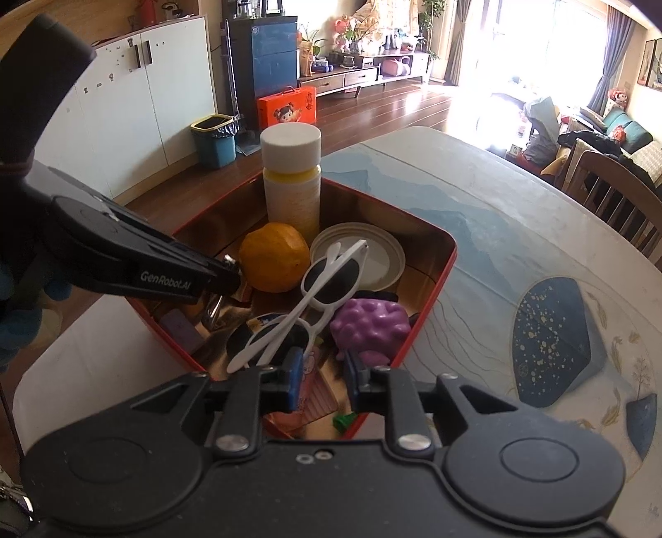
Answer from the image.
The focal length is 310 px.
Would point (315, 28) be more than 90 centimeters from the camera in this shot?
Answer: yes
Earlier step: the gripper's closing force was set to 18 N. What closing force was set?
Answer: 18 N
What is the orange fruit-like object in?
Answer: It is in the red-rimmed tray on the table.
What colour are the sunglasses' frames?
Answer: The sunglasses' frames are white.
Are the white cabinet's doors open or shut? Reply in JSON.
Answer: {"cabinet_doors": "shut"}
